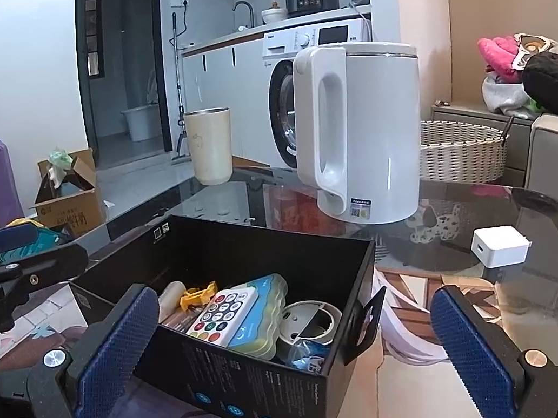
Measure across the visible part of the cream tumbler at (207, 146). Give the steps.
Real size ~ 7.2 cm
Opposite edges: (189, 147), (230, 145)
Apparent size = sqrt((230 - 189)**2 + (147 - 145)**2) = 41 px
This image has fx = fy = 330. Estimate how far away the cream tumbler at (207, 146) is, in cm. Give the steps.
Depth = focal length * real size / apparent size = 330 * 7.2 / 41 = 58.0 cm
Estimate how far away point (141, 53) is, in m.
3.616
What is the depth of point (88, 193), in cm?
127.1
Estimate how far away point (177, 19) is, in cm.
226.1
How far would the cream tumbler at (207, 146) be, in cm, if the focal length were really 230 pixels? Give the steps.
Depth = focal length * real size / apparent size = 230 * 7.2 / 41 = 40.4 cm
